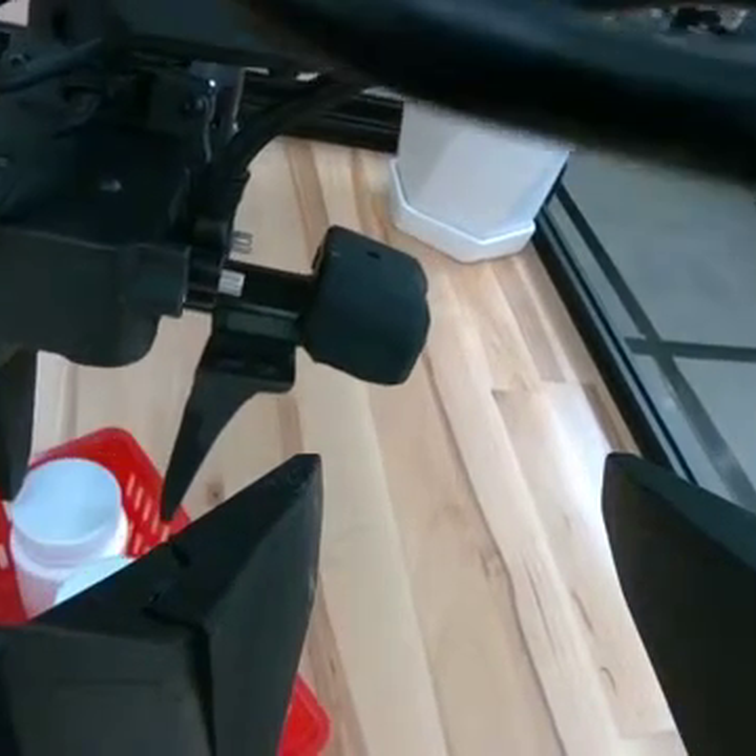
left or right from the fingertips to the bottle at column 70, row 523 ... left
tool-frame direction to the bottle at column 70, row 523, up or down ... down
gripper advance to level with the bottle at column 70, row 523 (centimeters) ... 11
